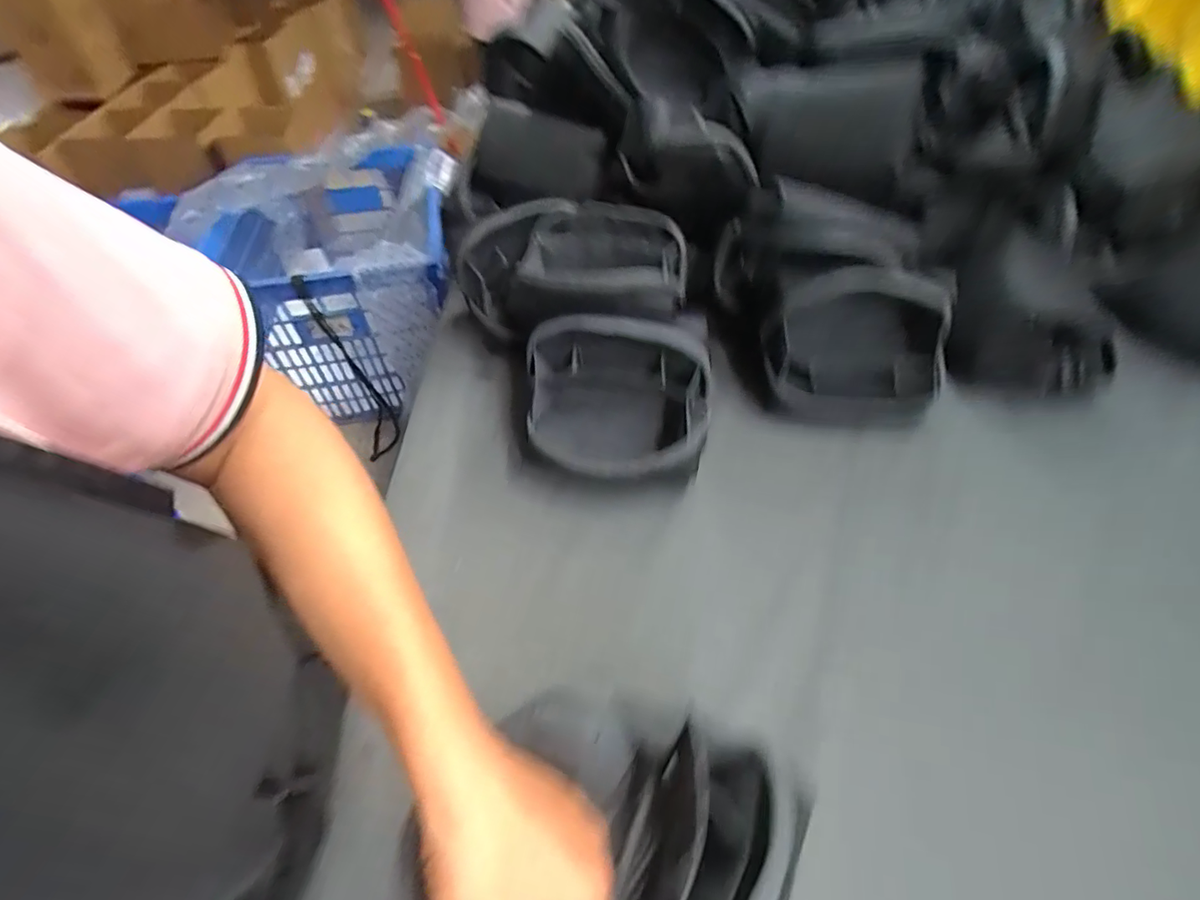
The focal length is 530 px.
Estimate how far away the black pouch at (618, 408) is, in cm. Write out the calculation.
Edge pixels: (527, 395), (710, 395)
Physical size: about 16.5 cm
Apparent size = 710 - 527 = 183 px
Distance = focal length * physical size / apparent size = 530 * 16.5 / 183 = 47.8 cm
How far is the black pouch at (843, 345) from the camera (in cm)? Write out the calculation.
Edge pixels: (756, 346), (945, 345)
Physical size: about 17.9 cm
Apparent size = sqrt((945 - 756)^2 + (346 - 345)^2) = 189 px
Distance = focal length * physical size / apparent size = 530 * 17.9 / 189 = 50.2 cm
